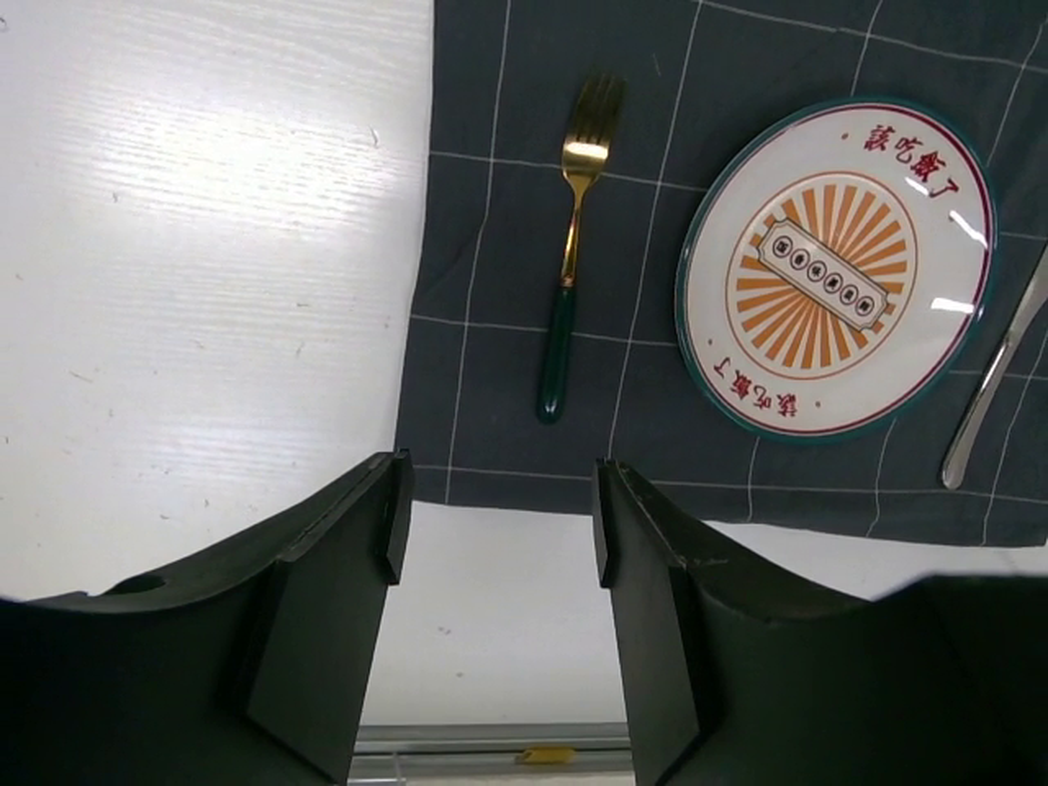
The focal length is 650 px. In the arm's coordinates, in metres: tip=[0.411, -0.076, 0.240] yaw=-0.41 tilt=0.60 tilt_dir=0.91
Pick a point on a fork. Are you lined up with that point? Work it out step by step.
Fork: pixel (587, 143)
Going straight down, the gripper lands at: (448, 311)
Error right in the picture ≈ 0.074 m
Error up in the picture ≈ 0.089 m
Picture right, in the arm's axes = (cos(yaw), sin(yaw)) = (cos(-0.41), sin(-0.41)) = (0.917, -0.399)
Picture up, in the arm's axes = (-sin(yaw), cos(yaw)) = (0.399, 0.917)
Move = error right × picture right + error up × picture up = 0.074 × (0.917, -0.399) + 0.089 × (0.399, 0.917) = (0.103, 0.052) m
Goal = tip + move = (0.411, -0.076) + (0.103, 0.052) = (0.514, -0.024) m
Length of the move = √(0.103² + 0.052²) = 0.115 m
Lined up (within 0.02 m)? 0.115 ≥ 0.02, so no
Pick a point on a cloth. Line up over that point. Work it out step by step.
Cloth: pixel (714, 72)
Going straight down, the gripper lands at: (448, 311)
Error right in the picture ≈ 0.142 m
Error up in the picture ≈ 0.125 m
Picture right, in the arm's axes = (cos(yaw), sin(yaw)) = (cos(-0.41), sin(-0.41)) = (0.917, -0.399)
Picture up, in the arm's axes = (-sin(yaw), cos(yaw)) = (0.399, 0.917)
Move = error right × picture right + error up × picture up = 0.142 × (0.917, -0.399) + 0.125 × (0.399, 0.917) = (0.180, 0.058) m
Goal = tip + move = (0.411, -0.076) + (0.180, 0.058) = (0.591, -0.018) m
Length of the move = √(0.180² + 0.058²) = 0.189 m
Lined up before the move (within 0.02 m)? 0.189 ≥ 0.02, so no
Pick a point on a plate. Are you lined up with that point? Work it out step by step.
Plate: pixel (835, 271)
Going straight down, the gripper lands at: (448, 311)
Error right in the picture ≈ 0.231 m
Error up in the picture ≈ 0.021 m
Picture right, in the arm's axes = (cos(yaw), sin(yaw)) = (cos(-0.41), sin(-0.41)) = (0.917, -0.399)
Picture up, in the arm's axes = (-sin(yaw), cos(yaw)) = (0.399, 0.917)
Move = error right × picture right + error up × picture up = 0.231 × (0.917, -0.399) + 0.021 × (0.399, 0.917) = (0.220, -0.073) m
Goal = tip + move = (0.411, -0.076) + (0.220, -0.073) = (0.631, -0.149) m
Length of the move = √(0.220² + (-0.073)²) = 0.232 m
Lined up (within 0.02 m)? 0.232 ≥ 0.02, so no
